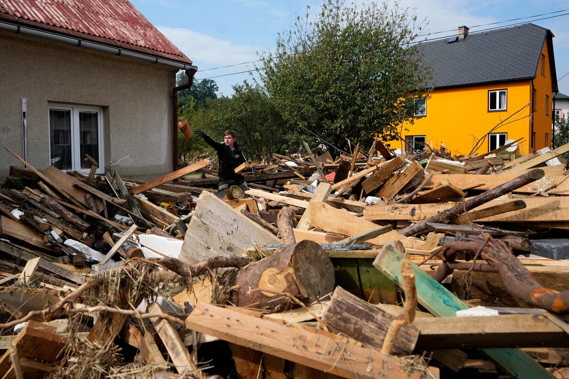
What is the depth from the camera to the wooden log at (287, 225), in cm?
418.0
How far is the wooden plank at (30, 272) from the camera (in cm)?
473.4
